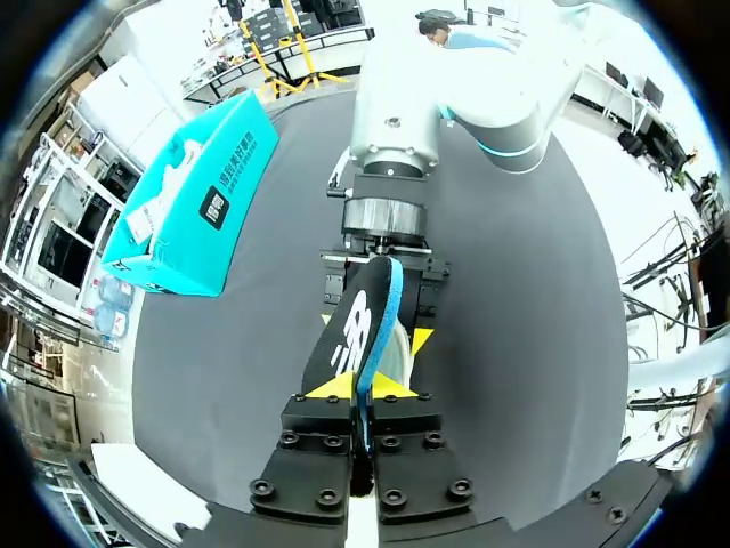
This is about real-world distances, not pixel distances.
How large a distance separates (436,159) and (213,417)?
456 millimetres

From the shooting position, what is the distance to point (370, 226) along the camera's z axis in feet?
0.547

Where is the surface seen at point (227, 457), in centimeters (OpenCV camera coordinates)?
(-20.7, 27.1, 25.0)

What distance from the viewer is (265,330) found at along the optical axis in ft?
1.036

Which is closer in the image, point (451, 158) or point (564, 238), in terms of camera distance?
point (564, 238)

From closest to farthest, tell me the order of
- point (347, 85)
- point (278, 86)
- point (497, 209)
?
point (497, 209) → point (347, 85) → point (278, 86)

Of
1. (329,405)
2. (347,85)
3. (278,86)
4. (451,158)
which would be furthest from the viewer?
(278,86)

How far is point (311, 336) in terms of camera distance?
0.301m

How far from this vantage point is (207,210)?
0.307m

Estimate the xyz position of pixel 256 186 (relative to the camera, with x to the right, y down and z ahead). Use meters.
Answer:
(-0.216, -0.189, 0.428)

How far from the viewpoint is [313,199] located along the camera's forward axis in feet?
1.270

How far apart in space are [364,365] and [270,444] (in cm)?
27.1

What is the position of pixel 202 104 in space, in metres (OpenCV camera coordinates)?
(-2.214, -2.423, 2.087)

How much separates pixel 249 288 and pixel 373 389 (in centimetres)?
31.2

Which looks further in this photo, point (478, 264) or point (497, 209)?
point (497, 209)

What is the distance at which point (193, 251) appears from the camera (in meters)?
0.287

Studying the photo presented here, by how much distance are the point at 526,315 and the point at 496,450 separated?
17.6cm

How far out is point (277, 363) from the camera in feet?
0.969

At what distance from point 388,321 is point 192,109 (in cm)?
368.4

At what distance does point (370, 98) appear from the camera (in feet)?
0.628

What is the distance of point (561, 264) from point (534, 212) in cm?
9.4

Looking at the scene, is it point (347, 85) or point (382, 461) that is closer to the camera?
point (382, 461)

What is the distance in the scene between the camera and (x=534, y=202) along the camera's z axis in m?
0.310
